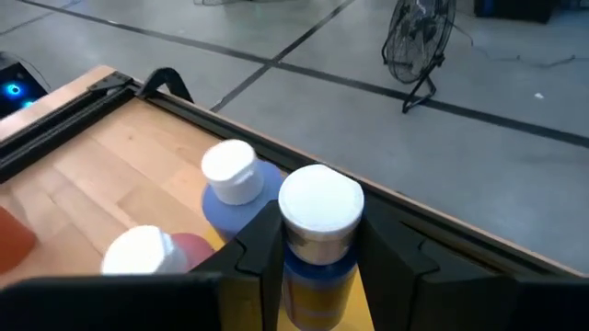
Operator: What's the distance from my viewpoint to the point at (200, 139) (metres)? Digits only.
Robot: 0.42
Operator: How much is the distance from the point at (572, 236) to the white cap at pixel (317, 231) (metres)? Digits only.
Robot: 1.42
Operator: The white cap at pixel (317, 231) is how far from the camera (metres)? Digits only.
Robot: 0.09
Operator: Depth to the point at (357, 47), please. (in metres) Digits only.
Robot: 2.16
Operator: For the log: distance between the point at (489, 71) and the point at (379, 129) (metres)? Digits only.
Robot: 0.80
